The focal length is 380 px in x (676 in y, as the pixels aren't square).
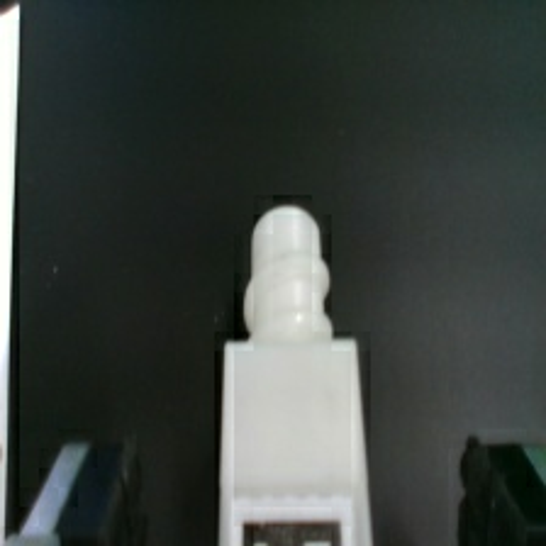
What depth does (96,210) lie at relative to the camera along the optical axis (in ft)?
0.45

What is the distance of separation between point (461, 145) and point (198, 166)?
9.9 centimetres

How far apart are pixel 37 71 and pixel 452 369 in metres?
0.17

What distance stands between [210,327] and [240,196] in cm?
3.1

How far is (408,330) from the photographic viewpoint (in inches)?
4.89

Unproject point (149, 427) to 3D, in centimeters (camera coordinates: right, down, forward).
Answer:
(-3.8, 2.7, 11.5)

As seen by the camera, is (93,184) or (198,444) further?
(93,184)

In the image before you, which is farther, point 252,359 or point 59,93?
point 59,93

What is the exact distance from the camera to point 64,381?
11.9 centimetres

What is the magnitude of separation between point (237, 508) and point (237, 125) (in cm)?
9.2

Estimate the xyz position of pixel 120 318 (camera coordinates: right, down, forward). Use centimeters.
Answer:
(-5.1, 0.9, 12.5)

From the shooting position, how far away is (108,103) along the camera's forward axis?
15.2cm

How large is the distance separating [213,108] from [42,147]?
0.211 feet

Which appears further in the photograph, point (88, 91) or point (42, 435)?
point (88, 91)

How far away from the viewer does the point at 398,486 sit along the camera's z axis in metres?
0.11

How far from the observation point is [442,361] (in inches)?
4.76

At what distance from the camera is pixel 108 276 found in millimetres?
130

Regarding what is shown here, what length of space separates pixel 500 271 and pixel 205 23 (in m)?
0.13

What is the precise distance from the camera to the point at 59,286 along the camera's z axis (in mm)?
129

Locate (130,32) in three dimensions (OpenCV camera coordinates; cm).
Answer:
(-6.2, -5.6, 16.3)

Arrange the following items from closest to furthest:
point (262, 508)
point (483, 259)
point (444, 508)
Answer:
point (262, 508)
point (444, 508)
point (483, 259)

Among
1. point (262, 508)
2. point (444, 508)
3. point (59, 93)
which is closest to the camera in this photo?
point (262, 508)

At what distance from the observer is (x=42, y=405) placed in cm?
11.7
